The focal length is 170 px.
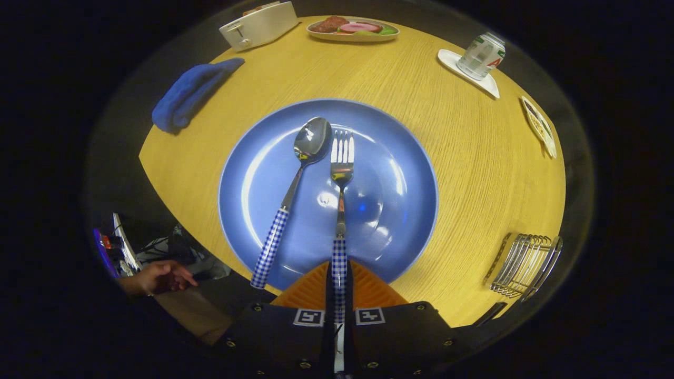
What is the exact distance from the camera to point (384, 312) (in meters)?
0.061

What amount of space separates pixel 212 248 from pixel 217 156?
140 millimetres

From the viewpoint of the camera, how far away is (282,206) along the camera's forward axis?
0.144 meters

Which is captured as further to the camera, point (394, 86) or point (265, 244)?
point (394, 86)

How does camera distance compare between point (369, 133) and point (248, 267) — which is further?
point (369, 133)

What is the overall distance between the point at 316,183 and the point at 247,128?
132 millimetres

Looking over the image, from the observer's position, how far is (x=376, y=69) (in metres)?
0.182

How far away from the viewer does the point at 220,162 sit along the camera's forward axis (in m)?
0.180

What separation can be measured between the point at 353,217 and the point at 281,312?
113 mm

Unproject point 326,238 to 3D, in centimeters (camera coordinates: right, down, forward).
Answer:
(-1.4, 4.5, 15.6)

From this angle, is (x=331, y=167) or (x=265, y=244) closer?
(x=265, y=244)

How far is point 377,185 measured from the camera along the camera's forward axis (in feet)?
0.522

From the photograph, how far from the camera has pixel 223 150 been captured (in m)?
0.182

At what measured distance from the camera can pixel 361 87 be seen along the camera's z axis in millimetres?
181

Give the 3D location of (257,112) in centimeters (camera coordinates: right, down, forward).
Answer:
(-11.1, -12.7, 18.4)

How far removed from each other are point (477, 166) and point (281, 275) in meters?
0.260

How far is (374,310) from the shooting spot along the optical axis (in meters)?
0.064

